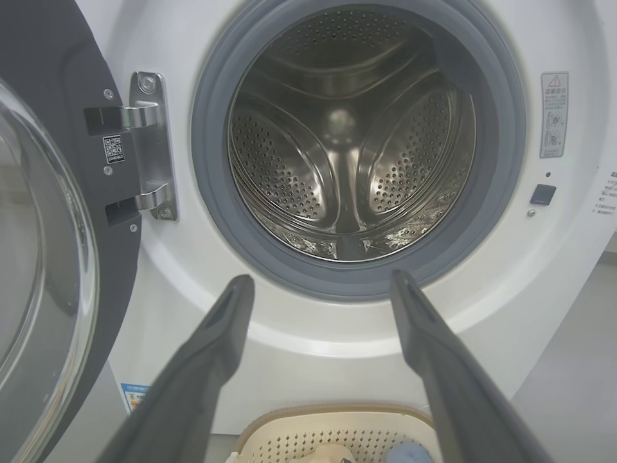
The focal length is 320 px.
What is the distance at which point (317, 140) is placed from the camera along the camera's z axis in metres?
0.65

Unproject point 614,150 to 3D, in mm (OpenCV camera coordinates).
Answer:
(301, -81, 288)

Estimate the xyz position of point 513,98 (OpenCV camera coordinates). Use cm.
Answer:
(19.4, -12.6, 29.1)

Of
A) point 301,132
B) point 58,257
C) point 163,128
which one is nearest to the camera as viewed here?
point 58,257

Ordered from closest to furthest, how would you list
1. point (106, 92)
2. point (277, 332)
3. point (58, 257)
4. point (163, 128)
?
point (58, 257) < point (106, 92) < point (163, 128) < point (277, 332)

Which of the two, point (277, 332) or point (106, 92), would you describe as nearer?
point (106, 92)

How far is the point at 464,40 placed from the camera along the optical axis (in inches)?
10.60

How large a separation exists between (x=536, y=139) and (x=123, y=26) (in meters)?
0.39

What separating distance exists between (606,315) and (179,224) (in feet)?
4.10

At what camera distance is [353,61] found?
594 mm

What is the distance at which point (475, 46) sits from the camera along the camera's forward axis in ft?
0.89

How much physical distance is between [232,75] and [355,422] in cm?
46.1

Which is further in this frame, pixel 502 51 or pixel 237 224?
pixel 237 224

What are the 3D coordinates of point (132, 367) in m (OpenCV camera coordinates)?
(-0.235, 0.182, 0.425)

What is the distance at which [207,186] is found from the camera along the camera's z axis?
0.33 metres

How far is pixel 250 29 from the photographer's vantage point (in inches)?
10.74

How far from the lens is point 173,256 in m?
0.37

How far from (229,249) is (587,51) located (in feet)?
1.31

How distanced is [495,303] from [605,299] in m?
1.02

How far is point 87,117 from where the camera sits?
24.0 cm

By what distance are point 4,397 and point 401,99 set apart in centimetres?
66.3

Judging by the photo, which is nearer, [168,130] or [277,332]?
[168,130]

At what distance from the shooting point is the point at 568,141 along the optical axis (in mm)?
305
